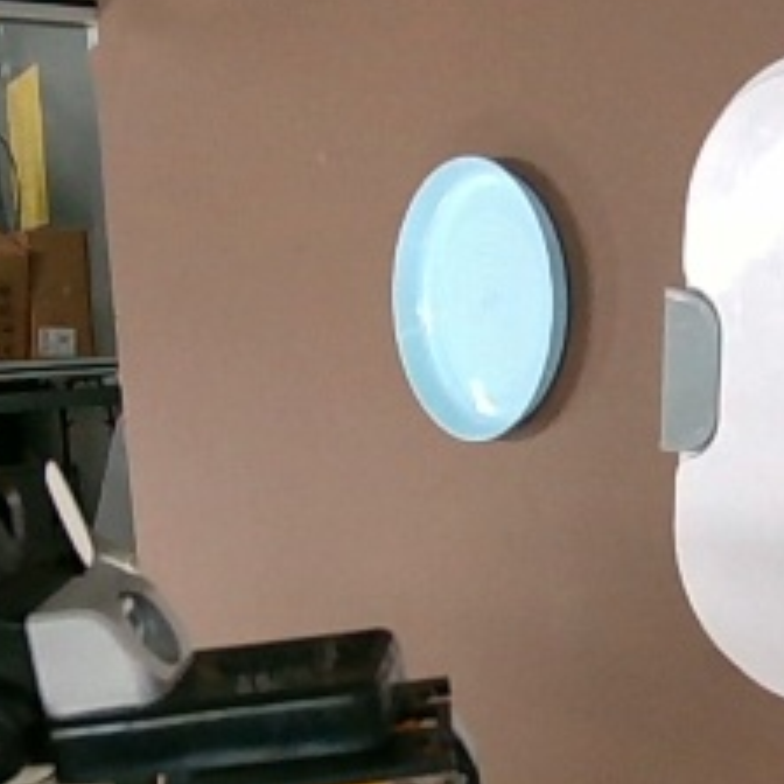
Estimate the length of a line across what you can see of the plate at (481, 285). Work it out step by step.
True size ~ 18.3 cm
Opposite edges: (479, 159), (479, 439)
Size in pixels = 439 - 159 = 280 px
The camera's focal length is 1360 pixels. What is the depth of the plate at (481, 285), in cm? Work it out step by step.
Distance from the camera = focal length * true size / size in pixels = 1360 * 18.3 / 280 = 88.9 cm
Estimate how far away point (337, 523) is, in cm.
110.1
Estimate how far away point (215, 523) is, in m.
1.30
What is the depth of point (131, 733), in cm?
14.4
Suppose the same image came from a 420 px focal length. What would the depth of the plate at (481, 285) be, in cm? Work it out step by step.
Distance from the camera = focal length * true size / size in pixels = 420 * 18.3 / 280 = 27.4 cm
